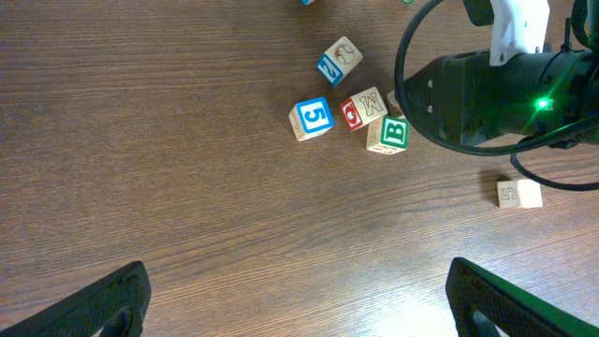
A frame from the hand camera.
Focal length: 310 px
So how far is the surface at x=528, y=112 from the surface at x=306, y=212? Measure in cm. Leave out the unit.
19.3
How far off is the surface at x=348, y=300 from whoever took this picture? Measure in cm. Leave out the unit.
29.8
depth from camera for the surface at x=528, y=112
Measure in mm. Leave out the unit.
195
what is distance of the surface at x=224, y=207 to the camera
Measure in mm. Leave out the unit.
280
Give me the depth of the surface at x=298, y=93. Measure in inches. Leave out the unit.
12.3
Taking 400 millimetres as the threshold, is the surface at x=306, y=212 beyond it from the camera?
no
